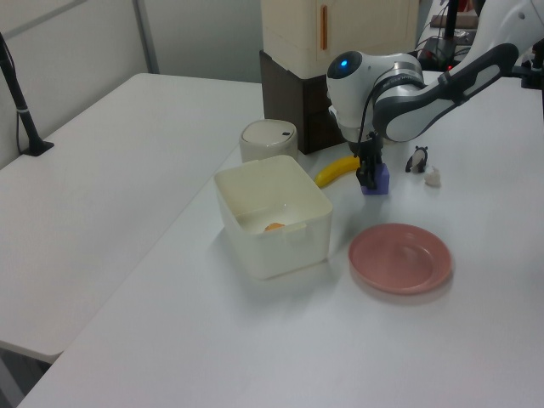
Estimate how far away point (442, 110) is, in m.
0.898
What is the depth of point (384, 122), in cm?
91.9
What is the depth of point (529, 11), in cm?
80.6
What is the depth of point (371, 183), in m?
1.161
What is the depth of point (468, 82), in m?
0.857
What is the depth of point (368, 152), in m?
1.108
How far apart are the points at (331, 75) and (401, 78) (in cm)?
12.8
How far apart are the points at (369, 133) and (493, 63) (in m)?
0.284
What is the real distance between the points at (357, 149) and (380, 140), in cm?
5.2
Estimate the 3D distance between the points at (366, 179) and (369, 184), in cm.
2.4
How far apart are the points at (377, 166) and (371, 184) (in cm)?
10.6
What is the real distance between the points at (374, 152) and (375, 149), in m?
0.009
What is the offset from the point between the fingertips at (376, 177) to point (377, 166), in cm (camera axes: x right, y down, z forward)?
0.6, -2.7, 1.1
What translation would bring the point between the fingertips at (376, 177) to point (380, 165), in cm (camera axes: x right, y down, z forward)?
1.1, -2.9, 0.5
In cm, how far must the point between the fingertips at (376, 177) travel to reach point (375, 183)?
4.6
